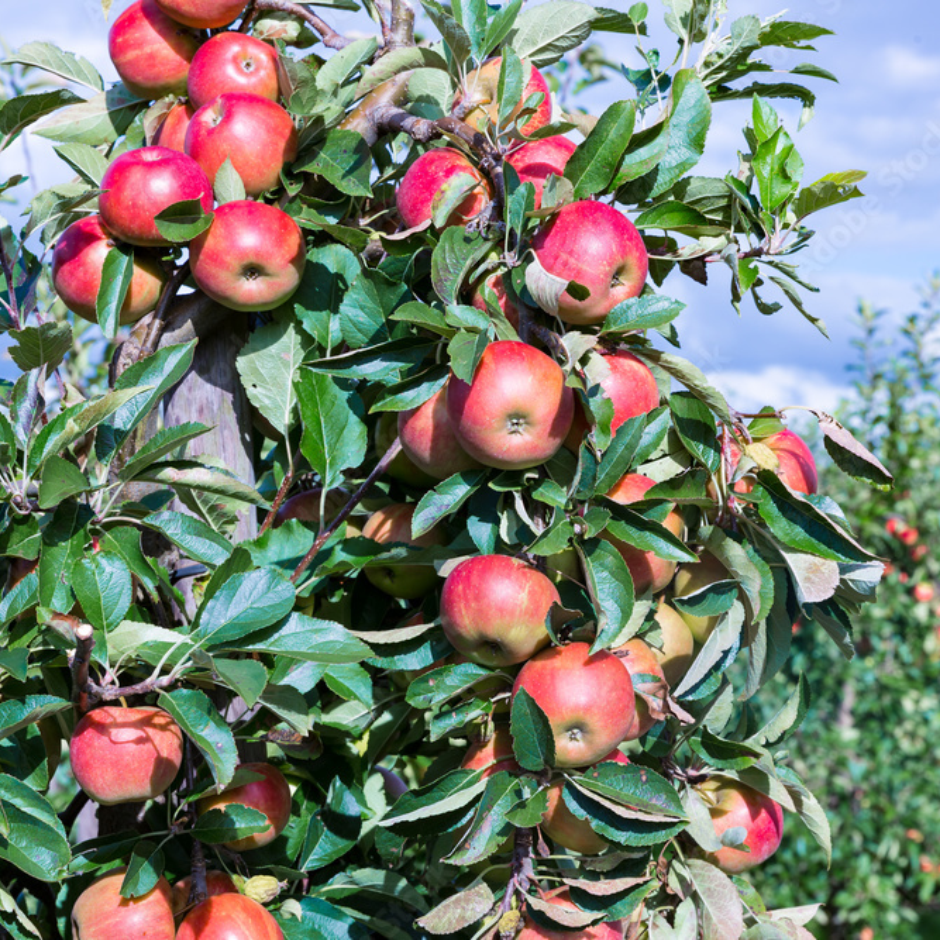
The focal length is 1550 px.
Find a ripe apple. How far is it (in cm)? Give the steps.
Position in the image: (512, 407)
Endpoints: (488, 465), (536, 350)
Apparent size = √((536 − 488)² + (465 − 350)²) = 125 px
Real size ≈ 7.9 cm
Distance from the camera = focal length × real size ÷ apparent size = 1550 × 7.9 ÷ 125 = 98.0 cm
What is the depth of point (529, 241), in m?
1.023
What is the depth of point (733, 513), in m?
1.053
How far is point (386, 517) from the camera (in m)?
1.105
